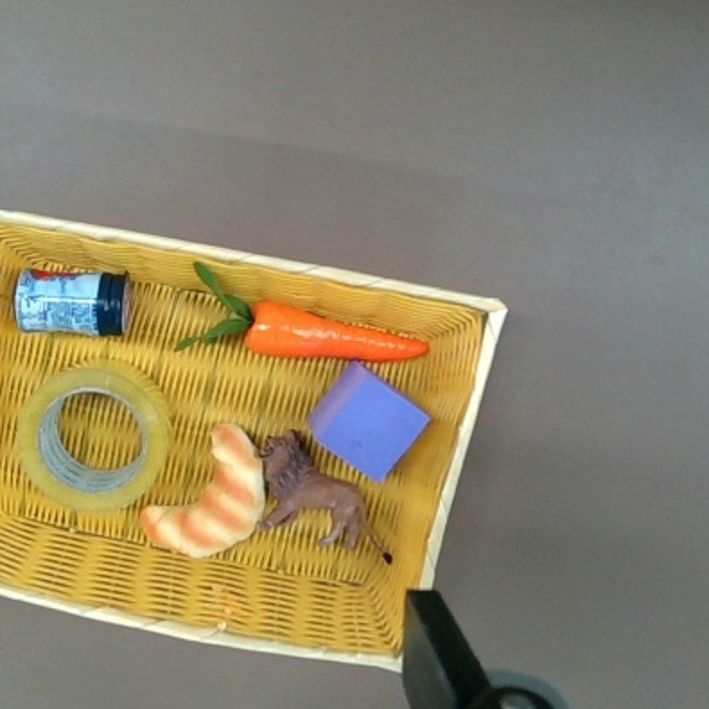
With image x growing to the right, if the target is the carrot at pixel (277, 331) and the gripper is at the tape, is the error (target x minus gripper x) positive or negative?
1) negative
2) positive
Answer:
2)
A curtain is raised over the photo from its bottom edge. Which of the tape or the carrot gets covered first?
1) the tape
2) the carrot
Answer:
1)
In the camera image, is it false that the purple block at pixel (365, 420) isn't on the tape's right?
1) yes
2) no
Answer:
1)
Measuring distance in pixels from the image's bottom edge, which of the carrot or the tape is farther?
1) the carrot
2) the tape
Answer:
1)
